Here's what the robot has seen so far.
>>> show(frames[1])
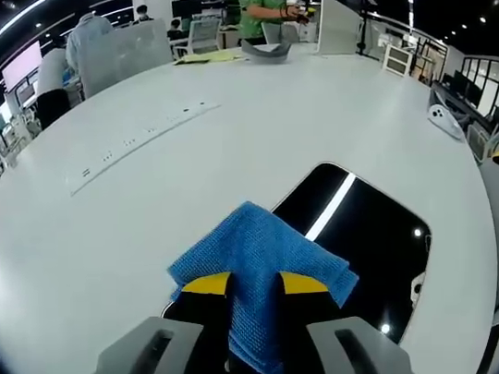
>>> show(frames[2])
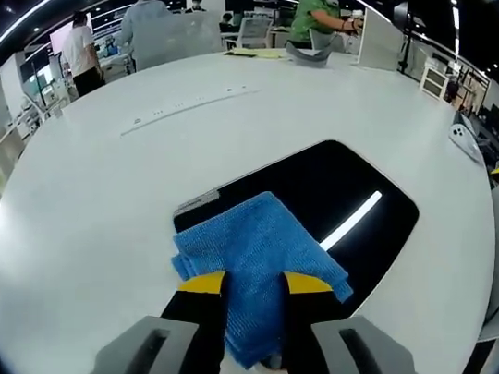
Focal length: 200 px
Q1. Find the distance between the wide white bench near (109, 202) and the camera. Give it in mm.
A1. 182

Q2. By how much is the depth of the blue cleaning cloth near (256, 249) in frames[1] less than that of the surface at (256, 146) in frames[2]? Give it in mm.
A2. 115

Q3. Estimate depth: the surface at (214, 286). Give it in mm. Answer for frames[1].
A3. 91

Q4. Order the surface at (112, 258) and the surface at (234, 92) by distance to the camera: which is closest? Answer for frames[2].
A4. surface at (112, 258)

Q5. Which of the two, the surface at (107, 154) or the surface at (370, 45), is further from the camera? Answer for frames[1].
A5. surface at (370, 45)

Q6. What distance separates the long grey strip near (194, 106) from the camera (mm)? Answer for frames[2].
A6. 333

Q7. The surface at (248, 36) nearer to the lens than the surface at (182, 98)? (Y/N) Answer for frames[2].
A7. N.

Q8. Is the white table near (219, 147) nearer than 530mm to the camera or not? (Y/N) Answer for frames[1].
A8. Y.

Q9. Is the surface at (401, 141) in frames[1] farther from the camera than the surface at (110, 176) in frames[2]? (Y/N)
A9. Y.

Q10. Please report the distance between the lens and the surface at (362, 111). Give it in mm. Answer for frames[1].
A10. 329

